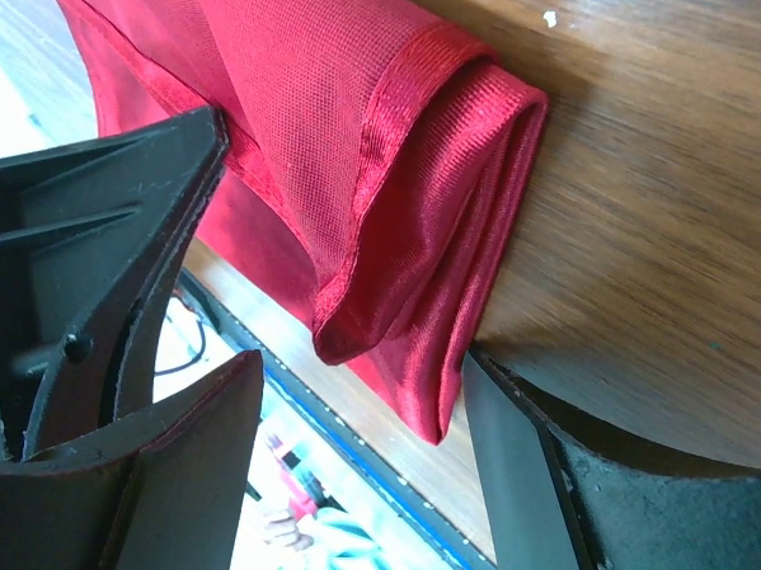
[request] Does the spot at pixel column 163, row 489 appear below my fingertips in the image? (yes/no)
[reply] Yes.
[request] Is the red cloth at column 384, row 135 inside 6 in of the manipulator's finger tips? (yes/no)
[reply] Yes.
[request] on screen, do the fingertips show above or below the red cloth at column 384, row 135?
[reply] Below.
